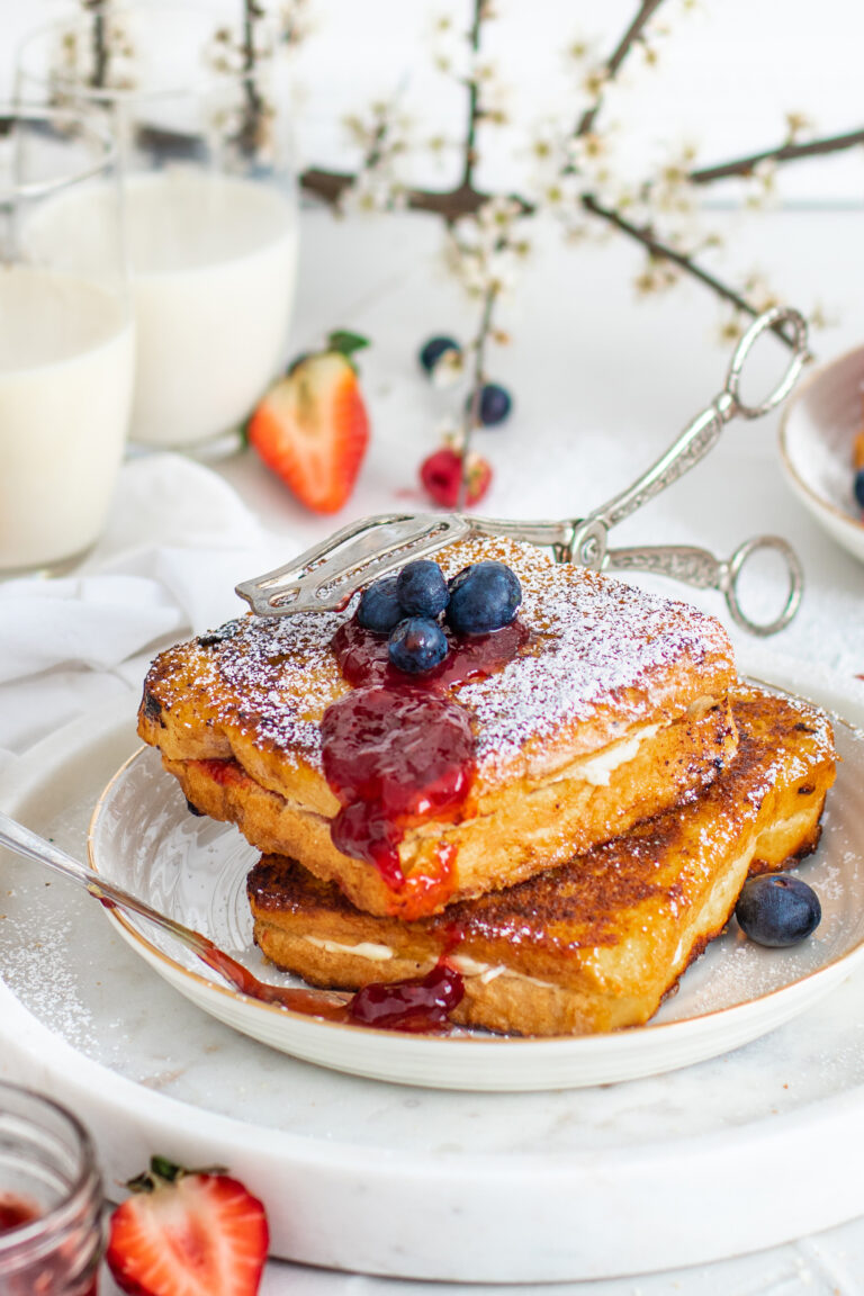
What's the distance between the stack of french toast at (496, 786) and the blueberry at (777, 910)?
Answer: Approximately 6.1 centimetres.
What's the distance between the french toast slice at (528, 721) and the silver serving tongs at (564, 537)?
Answer: Approximately 9.9 centimetres.
What's the distance between point (492, 800) and point (426, 885)?
Answer: Approximately 1.9 centimetres.
What's the distance between point (154, 857) and point (305, 631)?
Answer: Approximately 5.4 centimetres.
Which lies at a shorter distance from the camera: the silver serving tongs or the blueberry at (777, 910)?
Answer: The blueberry is closer.
So how far away from us is the stack of french toast in this picture?
Answer: Its depth is about 37.4 centimetres.
